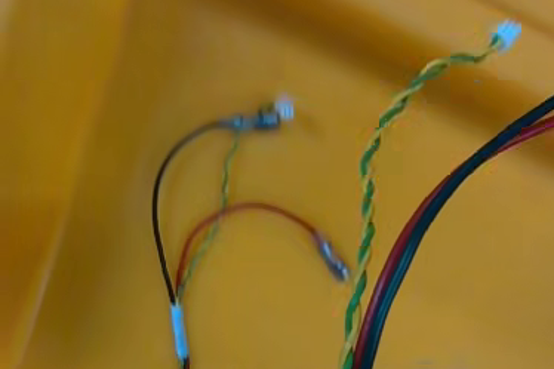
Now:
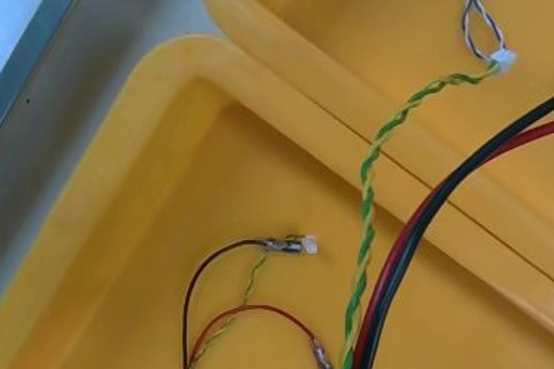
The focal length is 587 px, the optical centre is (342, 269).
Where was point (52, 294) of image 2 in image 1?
out of view
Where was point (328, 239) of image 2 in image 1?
[310, 101]
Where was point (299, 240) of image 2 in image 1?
[274, 108]
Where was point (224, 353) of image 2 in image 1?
[213, 270]
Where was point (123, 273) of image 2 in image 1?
[75, 194]
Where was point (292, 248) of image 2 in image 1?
[267, 122]
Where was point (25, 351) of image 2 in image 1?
out of view
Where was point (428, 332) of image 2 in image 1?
[459, 200]
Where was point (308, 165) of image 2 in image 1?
[267, 7]
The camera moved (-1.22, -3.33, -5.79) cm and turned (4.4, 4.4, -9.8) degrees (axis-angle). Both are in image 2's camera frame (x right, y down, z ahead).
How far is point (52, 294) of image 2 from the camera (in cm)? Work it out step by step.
Match in image 1: out of view, so can't triangulate
Depth ≈ 21.9 cm
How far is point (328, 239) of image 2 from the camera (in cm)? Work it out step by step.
Match in image 1: (310, 101)
Lens distortion: small
Without the rotation = (310, 101) rotated by (-4.4, -4.4, 9.8) degrees = (291, 141)
Parallax in y = 141 - 239 = -98 px
Pixels from centre = 141 - 269 = -128 px
Depth = (focal length · move down - pixels from centre · move ahead) / parallax = (587 · (-3.33) - (-128) · (-5.79)) / (-98) = (-1954.71 - 741.12) / (-98) = -2695.83 / (-98) = 27.5 cm
